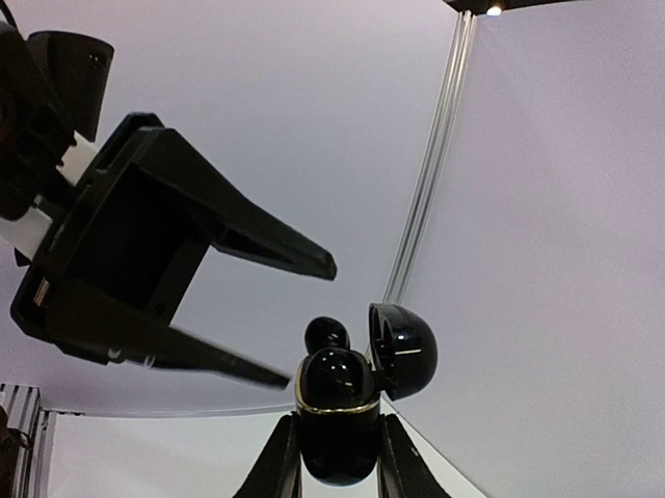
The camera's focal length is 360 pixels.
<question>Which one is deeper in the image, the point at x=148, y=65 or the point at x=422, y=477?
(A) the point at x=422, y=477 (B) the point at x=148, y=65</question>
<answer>(B) the point at x=148, y=65</answer>
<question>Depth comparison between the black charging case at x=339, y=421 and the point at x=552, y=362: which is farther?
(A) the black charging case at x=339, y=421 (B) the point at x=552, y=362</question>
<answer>(B) the point at x=552, y=362</answer>
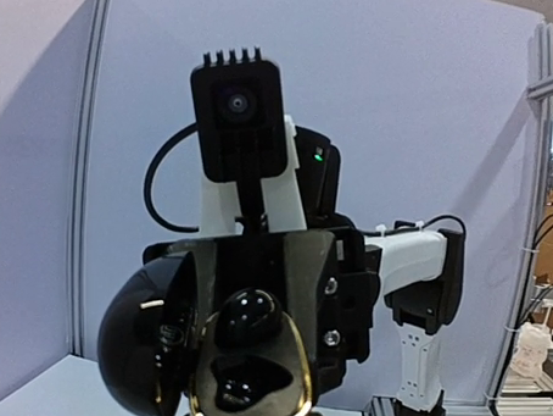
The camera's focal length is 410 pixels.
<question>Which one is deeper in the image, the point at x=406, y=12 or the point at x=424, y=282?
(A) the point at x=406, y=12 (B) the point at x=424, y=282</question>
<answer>(A) the point at x=406, y=12</answer>
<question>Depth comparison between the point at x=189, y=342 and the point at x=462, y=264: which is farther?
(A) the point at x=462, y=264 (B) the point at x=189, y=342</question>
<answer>(A) the point at x=462, y=264</answer>
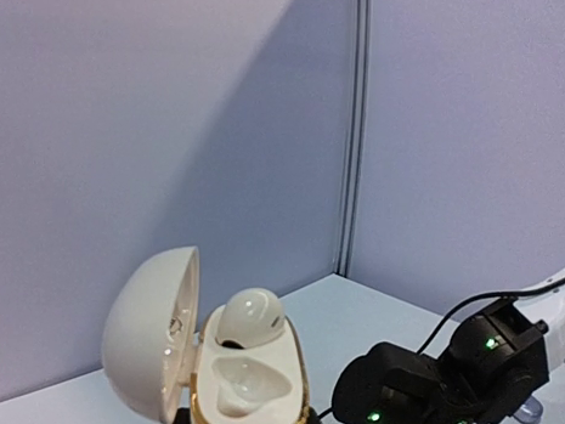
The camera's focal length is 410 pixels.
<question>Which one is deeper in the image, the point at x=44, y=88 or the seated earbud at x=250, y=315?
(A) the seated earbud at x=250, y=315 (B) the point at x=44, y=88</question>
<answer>(B) the point at x=44, y=88</answer>
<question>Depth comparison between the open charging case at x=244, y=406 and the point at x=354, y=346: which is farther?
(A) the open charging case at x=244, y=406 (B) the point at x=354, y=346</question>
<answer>(B) the point at x=354, y=346</answer>
